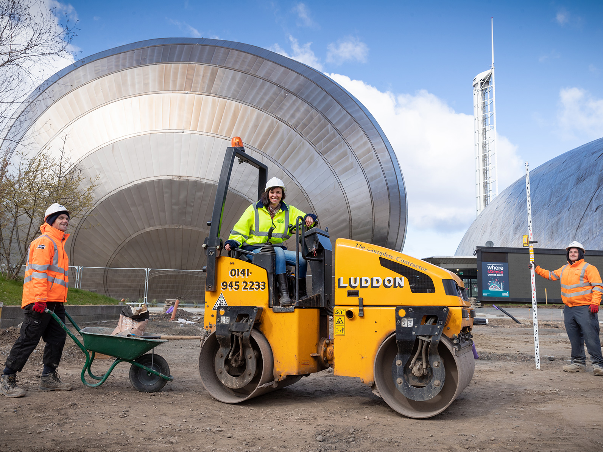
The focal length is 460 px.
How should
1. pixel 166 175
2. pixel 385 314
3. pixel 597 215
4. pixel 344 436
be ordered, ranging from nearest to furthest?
pixel 344 436 → pixel 385 314 → pixel 166 175 → pixel 597 215

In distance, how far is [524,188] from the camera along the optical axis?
4866 centimetres

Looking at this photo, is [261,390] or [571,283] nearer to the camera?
[261,390]

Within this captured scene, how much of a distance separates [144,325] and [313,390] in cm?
295

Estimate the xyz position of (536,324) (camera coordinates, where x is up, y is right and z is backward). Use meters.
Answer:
(-1.54, 3.66, -7.08)

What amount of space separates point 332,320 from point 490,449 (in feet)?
5.77

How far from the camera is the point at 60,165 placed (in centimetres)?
1318

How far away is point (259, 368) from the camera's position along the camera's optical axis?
15.1 feet

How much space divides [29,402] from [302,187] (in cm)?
1138

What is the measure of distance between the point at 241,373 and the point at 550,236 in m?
42.0

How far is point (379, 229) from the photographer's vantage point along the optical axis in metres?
16.7

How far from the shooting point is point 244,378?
14.8 ft

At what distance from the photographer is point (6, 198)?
1157 cm

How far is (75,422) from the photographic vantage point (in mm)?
3679

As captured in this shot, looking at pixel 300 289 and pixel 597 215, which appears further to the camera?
pixel 597 215

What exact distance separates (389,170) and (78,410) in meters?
14.2

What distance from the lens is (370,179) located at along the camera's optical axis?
16129 mm

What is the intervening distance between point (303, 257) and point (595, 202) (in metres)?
41.5

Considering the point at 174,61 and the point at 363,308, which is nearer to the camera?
the point at 363,308

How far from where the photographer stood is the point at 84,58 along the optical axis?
1751 cm

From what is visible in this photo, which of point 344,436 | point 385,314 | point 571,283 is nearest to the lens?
point 344,436

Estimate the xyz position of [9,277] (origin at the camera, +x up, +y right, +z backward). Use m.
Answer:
(-1.26, -7.17, -11.25)

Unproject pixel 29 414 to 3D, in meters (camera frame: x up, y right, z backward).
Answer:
(-1.60, -2.30, -3.88)
